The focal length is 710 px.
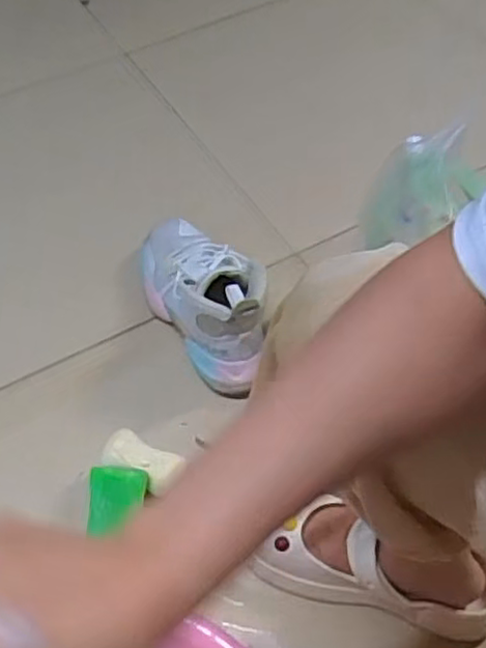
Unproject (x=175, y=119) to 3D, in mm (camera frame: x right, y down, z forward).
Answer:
(-128, -388, 1333)

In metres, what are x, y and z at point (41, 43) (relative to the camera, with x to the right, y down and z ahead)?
(-0.380, -0.530, 1.306)

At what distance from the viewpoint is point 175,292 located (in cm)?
88.7

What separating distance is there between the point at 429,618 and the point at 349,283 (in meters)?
0.456

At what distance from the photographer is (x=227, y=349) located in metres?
0.861

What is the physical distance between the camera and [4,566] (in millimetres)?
277

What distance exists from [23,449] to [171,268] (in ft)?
1.006

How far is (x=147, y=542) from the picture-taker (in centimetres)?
29.0

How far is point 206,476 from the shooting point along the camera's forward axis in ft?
1.001

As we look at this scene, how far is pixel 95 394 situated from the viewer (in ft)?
3.113

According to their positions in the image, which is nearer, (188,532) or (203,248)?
(188,532)

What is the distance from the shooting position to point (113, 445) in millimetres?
786

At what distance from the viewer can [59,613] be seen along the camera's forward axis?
0.275m

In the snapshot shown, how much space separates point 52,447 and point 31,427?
0.038 meters

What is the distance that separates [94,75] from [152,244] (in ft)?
1.587

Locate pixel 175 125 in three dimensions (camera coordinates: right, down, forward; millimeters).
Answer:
(-129, -380, 1343)

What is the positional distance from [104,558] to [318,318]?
189mm

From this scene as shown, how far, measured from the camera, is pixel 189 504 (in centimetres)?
29.9

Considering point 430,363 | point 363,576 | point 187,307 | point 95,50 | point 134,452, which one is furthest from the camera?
point 95,50

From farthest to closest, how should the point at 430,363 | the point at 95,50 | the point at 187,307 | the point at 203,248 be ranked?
1. the point at 95,50
2. the point at 203,248
3. the point at 187,307
4. the point at 430,363

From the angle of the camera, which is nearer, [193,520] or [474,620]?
[193,520]

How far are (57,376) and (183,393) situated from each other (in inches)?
6.77

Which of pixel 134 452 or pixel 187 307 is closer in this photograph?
pixel 134 452
